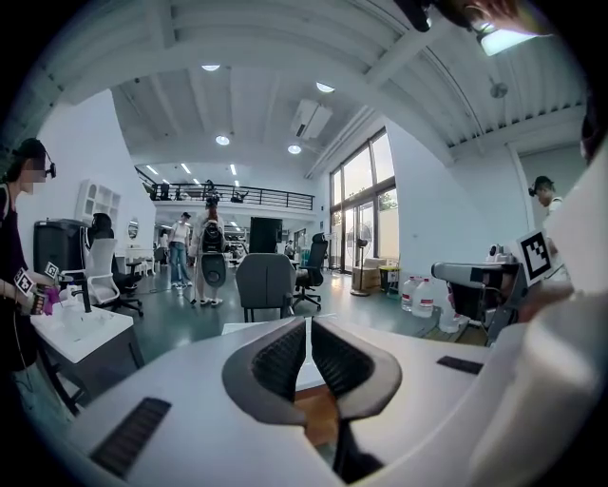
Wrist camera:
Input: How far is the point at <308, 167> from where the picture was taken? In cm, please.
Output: Approximately 692.4 centimetres
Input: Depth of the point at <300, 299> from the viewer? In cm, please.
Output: Approximately 210.3 centimetres
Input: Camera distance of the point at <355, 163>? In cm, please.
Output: Approximately 465.6 centimetres
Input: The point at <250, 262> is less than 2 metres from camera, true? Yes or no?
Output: Yes
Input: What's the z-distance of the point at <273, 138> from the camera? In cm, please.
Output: Approximately 530.1 centimetres
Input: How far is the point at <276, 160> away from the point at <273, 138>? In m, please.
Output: Approximately 1.094 metres
